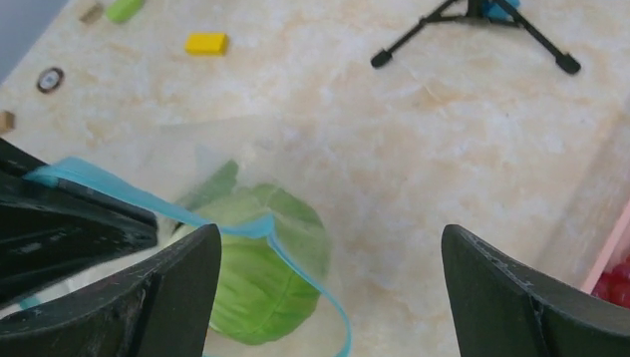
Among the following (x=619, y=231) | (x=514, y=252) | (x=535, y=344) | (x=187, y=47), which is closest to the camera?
(x=535, y=344)

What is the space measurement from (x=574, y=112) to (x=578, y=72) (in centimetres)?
4.4

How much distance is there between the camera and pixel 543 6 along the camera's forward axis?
428 millimetres

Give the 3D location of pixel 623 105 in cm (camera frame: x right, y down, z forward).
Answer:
(28.0, -6.7, 37.0)

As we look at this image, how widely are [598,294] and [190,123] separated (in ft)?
1.399

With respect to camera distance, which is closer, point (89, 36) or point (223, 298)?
point (223, 298)

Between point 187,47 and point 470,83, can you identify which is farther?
point 187,47

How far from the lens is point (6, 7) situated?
0.648 metres

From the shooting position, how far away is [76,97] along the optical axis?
57.2 centimetres

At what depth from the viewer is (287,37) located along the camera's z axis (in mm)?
509

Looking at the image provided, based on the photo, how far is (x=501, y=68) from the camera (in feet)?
1.367

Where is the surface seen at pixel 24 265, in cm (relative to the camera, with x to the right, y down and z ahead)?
(-12.4, 3.7, 19.1)

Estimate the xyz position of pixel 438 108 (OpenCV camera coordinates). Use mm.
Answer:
(123, -70, 421)

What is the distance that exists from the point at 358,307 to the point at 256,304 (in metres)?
0.159

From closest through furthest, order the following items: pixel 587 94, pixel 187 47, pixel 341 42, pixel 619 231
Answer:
pixel 619 231 → pixel 587 94 → pixel 341 42 → pixel 187 47

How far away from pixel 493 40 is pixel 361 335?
31.8cm

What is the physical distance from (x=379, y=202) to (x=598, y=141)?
0.203m

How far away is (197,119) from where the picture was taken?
1.646 feet

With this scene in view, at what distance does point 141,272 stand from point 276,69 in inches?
16.61

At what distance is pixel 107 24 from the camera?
23.95 inches

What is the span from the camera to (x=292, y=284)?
245mm

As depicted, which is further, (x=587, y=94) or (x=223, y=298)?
(x=587, y=94)

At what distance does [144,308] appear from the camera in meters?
0.090
